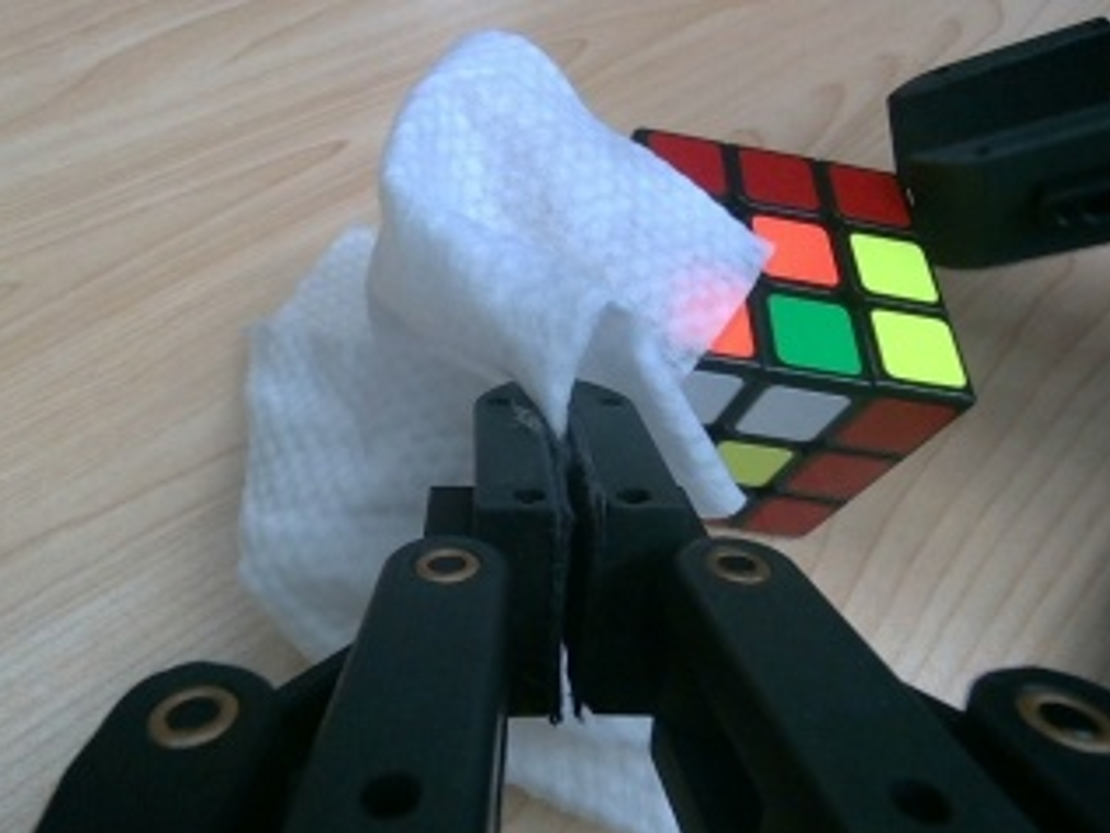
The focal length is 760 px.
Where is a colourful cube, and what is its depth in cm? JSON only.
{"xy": [821, 334], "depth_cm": 12.3}
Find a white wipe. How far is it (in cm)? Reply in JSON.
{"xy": [523, 264], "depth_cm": 9.2}
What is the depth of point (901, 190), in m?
0.147
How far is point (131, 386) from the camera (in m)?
0.165
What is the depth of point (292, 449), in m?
0.138
